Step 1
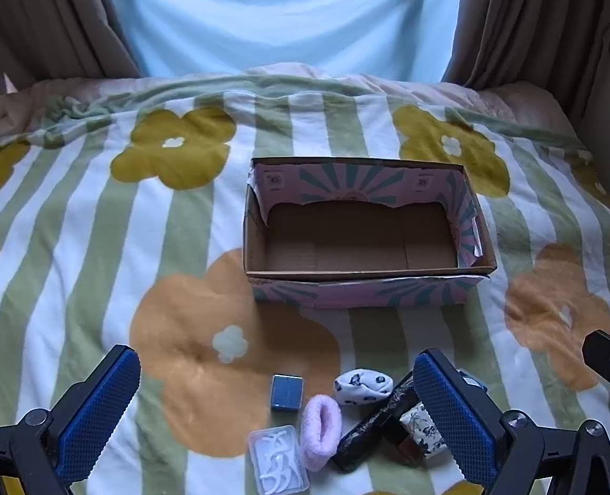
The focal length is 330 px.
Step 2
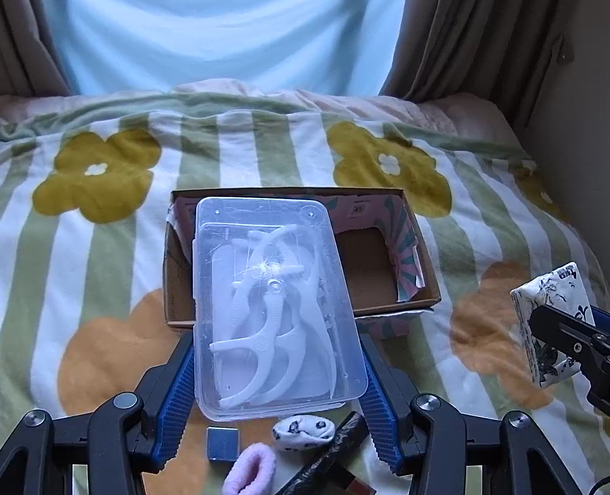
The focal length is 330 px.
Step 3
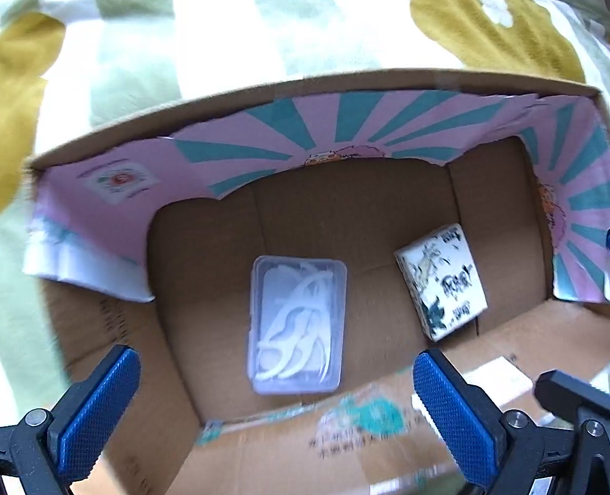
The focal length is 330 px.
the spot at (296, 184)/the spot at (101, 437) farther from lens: spot at (296, 184)
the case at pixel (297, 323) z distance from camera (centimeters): 19.7
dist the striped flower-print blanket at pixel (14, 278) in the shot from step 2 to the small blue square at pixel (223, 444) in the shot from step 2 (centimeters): 42.0
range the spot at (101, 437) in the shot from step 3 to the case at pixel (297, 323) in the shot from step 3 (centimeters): 14.0
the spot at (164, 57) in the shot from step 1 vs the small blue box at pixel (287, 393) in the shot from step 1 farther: spot at (164, 57) in the shot from step 1
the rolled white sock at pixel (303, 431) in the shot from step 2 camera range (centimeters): 32.6
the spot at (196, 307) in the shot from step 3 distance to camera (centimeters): 19.4
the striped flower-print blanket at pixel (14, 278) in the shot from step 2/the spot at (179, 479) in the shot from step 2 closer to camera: spot at (179, 479) in the shot from step 2
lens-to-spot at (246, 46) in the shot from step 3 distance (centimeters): 19.7
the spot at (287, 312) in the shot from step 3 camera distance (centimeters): 19.8
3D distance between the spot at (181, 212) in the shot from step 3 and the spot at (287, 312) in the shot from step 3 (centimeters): 9.4
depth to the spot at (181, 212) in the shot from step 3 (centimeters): 19.9
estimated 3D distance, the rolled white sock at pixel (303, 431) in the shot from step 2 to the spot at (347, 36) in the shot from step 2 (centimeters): 100.7
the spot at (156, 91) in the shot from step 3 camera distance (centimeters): 18.3
